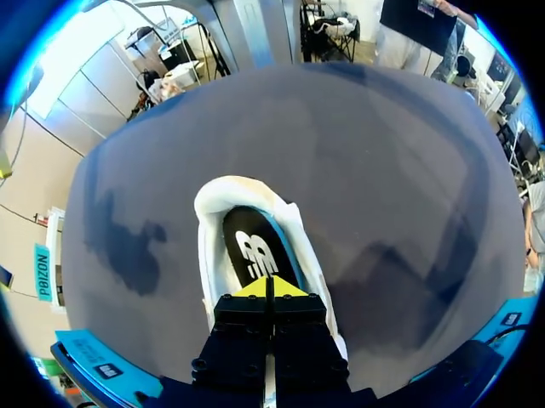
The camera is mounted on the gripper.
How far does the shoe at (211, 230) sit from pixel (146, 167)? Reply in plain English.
It's about 276 mm.
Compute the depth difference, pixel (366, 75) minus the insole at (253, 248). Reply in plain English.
Depth difference is 142 mm.
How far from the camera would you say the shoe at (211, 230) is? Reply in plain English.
129 mm, roughly.
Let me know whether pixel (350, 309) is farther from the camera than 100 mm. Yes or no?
yes
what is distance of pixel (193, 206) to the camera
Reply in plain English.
Around 243 mm.
